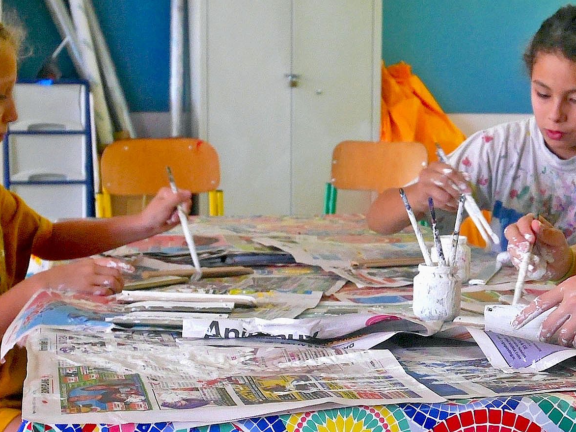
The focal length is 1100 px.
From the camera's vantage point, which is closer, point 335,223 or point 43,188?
point 335,223

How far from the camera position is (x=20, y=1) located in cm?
569

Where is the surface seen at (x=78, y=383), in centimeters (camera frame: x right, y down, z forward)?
(-21, 17, 109)

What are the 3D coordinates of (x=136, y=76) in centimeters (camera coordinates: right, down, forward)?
(-79, -73, 585)

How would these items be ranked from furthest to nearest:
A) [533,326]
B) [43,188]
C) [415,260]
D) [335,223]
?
1. [43,188]
2. [335,223]
3. [415,260]
4. [533,326]

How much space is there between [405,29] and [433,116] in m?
0.53

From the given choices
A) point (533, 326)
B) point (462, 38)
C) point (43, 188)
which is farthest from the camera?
point (462, 38)

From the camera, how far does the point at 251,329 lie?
1325 mm

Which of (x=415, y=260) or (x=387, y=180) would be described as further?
(x=387, y=180)

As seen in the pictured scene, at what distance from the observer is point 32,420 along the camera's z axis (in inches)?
37.1

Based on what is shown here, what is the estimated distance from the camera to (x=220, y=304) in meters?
1.52

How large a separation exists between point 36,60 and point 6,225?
373 cm

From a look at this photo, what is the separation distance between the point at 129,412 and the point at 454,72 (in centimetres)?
551

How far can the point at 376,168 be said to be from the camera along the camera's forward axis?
3.68 meters

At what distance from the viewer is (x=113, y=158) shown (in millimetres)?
3377

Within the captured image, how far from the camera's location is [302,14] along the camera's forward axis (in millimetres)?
5600

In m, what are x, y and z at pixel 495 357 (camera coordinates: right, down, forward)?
(0.22, 0.15, 1.18)

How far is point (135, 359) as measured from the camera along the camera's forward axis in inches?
47.8

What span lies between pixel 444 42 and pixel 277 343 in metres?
5.18

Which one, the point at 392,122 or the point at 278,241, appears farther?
the point at 392,122

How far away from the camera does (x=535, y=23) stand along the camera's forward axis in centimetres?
640

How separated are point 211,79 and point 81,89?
0.63m

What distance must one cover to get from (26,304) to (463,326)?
63 centimetres
